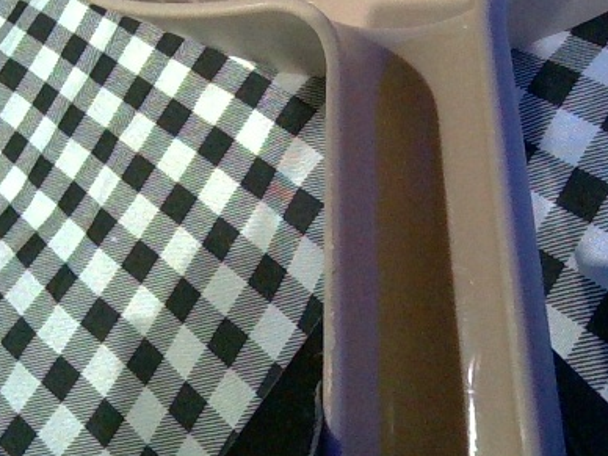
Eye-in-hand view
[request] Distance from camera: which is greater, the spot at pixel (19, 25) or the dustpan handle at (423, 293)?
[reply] the spot at pixel (19, 25)
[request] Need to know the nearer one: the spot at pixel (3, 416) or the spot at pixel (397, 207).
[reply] the spot at pixel (397, 207)
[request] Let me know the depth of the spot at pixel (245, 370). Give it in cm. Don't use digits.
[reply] seventeen centimetres
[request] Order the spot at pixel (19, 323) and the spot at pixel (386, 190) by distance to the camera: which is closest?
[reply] the spot at pixel (386, 190)
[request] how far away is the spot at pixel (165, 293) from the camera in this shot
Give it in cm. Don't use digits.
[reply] nineteen centimetres
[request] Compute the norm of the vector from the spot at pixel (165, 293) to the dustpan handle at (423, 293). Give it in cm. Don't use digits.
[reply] twelve centimetres
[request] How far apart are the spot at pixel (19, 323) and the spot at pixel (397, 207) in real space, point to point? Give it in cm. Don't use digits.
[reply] sixteen centimetres
